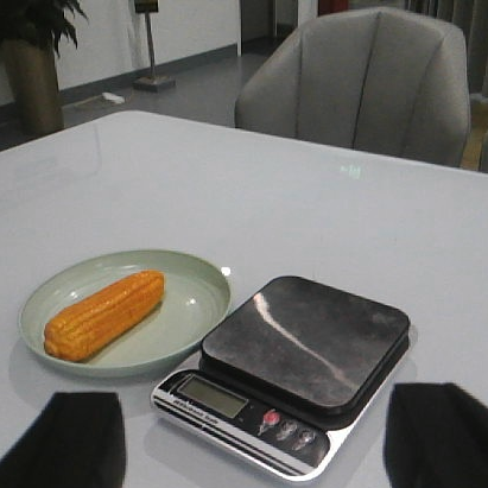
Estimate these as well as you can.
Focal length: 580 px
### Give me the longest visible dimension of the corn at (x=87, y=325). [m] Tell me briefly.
Maybe 0.124 m.

